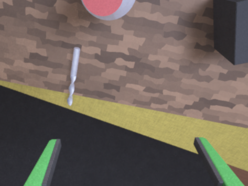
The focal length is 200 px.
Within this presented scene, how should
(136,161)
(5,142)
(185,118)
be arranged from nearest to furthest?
1. (185,118)
2. (5,142)
3. (136,161)

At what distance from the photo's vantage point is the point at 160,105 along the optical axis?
36.7 centimetres

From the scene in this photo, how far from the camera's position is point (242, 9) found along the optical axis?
0.22 meters

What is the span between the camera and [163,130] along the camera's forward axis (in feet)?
1.31

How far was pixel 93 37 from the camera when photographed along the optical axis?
0.31 metres

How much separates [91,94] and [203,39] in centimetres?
20.0

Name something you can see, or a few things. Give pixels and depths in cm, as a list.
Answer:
- box (246,29): 23.4 cm

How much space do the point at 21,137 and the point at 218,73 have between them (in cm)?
58.0

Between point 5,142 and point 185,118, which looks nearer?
point 185,118

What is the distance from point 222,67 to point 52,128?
0.58 meters

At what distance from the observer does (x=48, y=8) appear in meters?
0.29

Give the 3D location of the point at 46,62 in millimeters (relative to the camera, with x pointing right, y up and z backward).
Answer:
(-129, 51, -329)

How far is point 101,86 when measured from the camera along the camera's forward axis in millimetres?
351

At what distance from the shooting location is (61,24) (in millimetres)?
300

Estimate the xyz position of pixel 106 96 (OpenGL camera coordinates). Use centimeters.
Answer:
(-3.1, -0.7, -36.1)

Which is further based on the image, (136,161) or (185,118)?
(136,161)

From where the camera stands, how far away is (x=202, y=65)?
12.94 inches

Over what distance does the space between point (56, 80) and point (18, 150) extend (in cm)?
36.2
